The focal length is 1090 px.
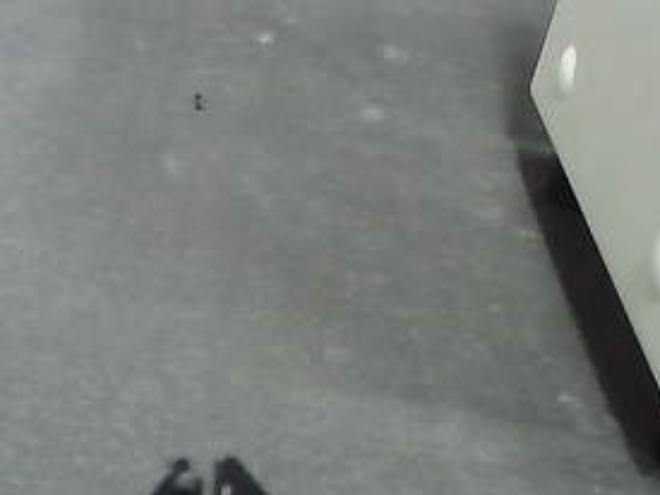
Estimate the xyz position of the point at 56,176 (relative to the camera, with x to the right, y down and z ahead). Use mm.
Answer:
(-101, -26, 395)

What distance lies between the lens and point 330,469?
0.970ft

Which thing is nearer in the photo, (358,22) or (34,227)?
(34,227)

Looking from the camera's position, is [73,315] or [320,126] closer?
[73,315]

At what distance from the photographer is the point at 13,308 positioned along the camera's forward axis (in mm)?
327

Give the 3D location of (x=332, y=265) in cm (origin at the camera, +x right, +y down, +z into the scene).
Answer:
(0.1, 0.6, 38.0)

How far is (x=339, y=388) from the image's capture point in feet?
1.07

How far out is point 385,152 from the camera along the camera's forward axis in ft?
1.50

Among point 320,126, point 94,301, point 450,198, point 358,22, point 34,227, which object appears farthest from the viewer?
point 358,22

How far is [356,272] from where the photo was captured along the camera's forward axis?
37.8cm

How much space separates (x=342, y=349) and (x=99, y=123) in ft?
0.52

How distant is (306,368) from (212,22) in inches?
10.52

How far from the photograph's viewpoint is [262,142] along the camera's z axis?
44.4cm

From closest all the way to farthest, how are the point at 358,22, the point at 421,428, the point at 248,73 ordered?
the point at 421,428
the point at 248,73
the point at 358,22

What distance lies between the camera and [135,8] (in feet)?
1.78

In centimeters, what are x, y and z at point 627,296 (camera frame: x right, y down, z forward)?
(8.6, 1.4, 33.2)

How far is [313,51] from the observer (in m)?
0.53

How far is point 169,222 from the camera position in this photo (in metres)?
0.38

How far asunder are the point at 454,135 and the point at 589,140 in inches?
4.20

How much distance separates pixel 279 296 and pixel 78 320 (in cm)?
6.7

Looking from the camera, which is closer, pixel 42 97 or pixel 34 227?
pixel 34 227

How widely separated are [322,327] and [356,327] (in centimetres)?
1.1

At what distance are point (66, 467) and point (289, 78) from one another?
267 mm
